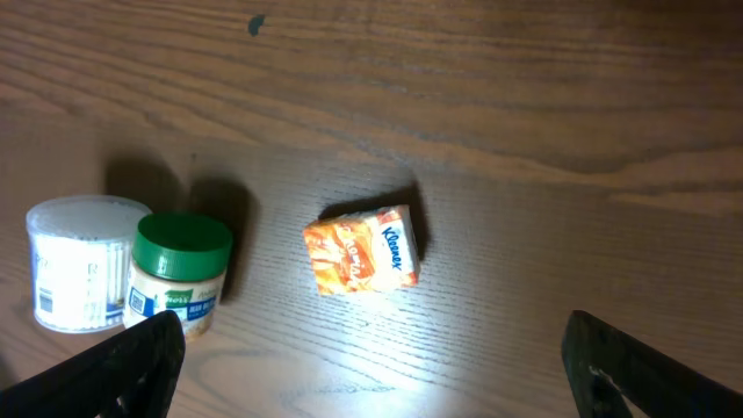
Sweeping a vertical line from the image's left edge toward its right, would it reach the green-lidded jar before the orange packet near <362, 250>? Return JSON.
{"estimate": "yes"}
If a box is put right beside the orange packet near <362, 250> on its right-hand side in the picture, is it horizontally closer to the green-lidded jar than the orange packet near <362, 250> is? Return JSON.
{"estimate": "no"}
